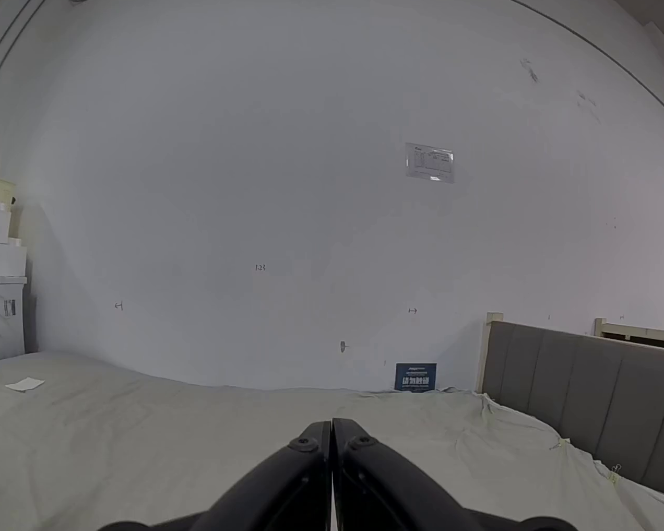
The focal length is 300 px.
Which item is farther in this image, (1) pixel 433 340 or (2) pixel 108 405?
(1) pixel 433 340

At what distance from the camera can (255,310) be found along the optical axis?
3.605 feet

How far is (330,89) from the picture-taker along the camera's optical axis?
3.928 ft

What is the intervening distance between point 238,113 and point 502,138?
1242mm

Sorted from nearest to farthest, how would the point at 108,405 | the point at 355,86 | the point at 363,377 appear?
the point at 108,405 < the point at 363,377 < the point at 355,86

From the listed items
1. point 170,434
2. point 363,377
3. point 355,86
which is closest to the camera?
point 170,434

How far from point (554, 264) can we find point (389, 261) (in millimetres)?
863

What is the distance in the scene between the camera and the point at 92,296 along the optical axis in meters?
1.063

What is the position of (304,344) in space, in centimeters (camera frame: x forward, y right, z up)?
(109.8, -10.7, -29.9)

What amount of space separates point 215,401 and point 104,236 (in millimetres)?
909

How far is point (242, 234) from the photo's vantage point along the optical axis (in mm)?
1123

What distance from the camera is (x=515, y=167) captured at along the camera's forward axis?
4.006 ft

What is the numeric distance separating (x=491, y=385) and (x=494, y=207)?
0.767 m

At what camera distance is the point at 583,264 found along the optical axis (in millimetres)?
1206

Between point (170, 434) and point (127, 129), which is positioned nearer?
point (170, 434)

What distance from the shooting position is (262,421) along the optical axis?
0.737 m

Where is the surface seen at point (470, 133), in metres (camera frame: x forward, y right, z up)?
(1.220, 0.642, 0.631)

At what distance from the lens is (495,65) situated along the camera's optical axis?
127.5 cm

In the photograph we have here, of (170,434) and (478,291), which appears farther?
(478,291)

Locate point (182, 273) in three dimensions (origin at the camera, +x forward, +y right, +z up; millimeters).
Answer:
(1095, -599, -22)

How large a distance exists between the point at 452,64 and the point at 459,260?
1.047 m

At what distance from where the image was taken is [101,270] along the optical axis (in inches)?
42.36

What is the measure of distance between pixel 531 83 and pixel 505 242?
106.2cm
